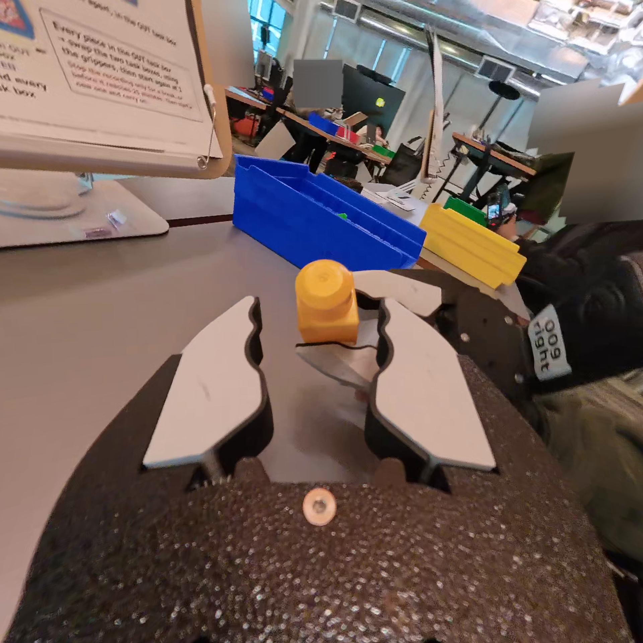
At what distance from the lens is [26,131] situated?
0.18 meters

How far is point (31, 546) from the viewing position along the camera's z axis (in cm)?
12.2

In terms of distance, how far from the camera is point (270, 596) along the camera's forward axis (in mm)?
39

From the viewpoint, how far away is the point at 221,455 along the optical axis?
0.206 feet

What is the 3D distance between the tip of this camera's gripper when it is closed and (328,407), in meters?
0.14

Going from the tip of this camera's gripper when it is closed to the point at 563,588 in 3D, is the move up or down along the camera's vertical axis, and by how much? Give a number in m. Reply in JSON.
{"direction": "down", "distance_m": 0.053}

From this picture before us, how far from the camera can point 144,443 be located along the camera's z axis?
0.06m

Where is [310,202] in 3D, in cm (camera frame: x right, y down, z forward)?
(-1.5, -15.8, 35.6)

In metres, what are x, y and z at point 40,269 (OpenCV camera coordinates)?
(-0.247, -0.046, 0.236)

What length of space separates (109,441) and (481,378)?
0.328 ft

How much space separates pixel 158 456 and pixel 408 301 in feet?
0.51

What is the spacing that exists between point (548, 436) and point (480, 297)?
15.3cm

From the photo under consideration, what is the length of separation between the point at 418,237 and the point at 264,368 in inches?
15.78

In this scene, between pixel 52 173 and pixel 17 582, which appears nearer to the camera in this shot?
pixel 17 582

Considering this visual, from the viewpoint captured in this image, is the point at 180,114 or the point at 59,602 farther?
the point at 180,114

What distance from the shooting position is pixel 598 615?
41 mm

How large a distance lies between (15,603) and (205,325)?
0.19m

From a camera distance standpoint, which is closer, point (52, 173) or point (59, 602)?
point (59, 602)

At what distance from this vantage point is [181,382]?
0.08 meters

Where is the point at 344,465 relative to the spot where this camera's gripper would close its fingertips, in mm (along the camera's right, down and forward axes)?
(19, 122, 67)

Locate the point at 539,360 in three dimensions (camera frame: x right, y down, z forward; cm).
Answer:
(13.4, 2.4, 16.6)

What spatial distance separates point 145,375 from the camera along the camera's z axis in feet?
0.66

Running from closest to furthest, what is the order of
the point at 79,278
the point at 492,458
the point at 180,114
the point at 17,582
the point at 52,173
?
the point at 492,458
the point at 17,582
the point at 79,278
the point at 180,114
the point at 52,173

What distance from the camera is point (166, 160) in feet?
0.85

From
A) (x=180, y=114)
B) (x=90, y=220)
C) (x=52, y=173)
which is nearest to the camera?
(x=180, y=114)

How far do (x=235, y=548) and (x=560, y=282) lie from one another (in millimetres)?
1212

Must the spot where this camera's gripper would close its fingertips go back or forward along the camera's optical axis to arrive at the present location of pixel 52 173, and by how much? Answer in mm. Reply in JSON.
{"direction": "forward", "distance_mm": 197}
